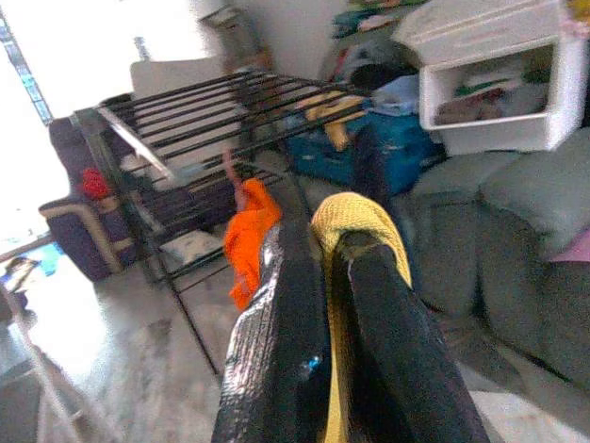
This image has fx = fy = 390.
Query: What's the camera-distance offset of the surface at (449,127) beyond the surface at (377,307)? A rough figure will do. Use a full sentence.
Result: How much farther the surface at (449,127) is than the surface at (377,307) from the camera: 104 cm.
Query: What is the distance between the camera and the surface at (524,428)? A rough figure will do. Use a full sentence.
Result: The distance between the lens and the surface at (524,428) is 91 cm.
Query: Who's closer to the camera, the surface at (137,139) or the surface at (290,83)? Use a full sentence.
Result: Between the surface at (137,139) and the surface at (290,83), the one that comes first in depth is the surface at (137,139).
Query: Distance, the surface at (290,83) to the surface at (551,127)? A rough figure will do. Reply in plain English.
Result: Straight-line distance, the surface at (290,83) to the surface at (551,127): 72 cm.
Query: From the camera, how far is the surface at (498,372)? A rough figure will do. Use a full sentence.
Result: Looking through the camera, the surface at (498,372) is about 104 cm away.
